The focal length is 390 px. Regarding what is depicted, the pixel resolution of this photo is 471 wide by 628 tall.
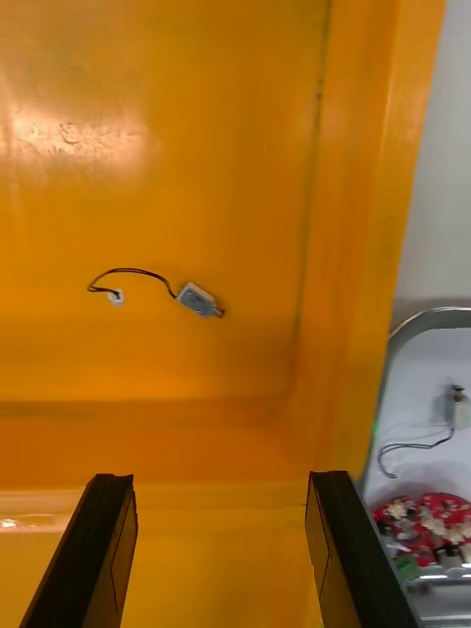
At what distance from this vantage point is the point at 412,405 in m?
0.252

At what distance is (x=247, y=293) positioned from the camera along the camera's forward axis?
0.220m

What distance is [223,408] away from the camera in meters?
0.242

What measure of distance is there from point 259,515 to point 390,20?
8.47 inches

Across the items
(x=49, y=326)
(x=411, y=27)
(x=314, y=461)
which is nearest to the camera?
(x=411, y=27)

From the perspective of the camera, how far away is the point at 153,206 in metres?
0.201

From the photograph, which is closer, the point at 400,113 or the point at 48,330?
the point at 400,113

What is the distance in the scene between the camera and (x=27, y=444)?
0.206 meters

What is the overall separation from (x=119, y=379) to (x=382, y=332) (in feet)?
0.501

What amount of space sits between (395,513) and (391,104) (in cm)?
25.6

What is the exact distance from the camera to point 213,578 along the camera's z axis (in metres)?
0.297

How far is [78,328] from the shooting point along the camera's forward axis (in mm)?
221

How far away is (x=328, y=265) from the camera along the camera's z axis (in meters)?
0.187

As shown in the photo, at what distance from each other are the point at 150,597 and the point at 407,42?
0.380 meters

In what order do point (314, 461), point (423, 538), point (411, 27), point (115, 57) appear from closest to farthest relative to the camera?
point (411, 27) → point (115, 57) → point (314, 461) → point (423, 538)

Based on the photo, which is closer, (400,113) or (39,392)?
(400,113)

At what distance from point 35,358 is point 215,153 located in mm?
155

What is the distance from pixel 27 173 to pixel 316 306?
162 mm

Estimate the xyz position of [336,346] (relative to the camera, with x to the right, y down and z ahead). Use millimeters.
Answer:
(50, 19, 176)

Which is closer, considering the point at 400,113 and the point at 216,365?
the point at 400,113

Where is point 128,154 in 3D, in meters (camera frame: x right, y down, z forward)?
(-0.049, -0.075, 0.191)

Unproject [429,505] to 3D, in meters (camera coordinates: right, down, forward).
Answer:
(0.142, 0.140, 0.266)

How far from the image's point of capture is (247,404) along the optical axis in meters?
0.244
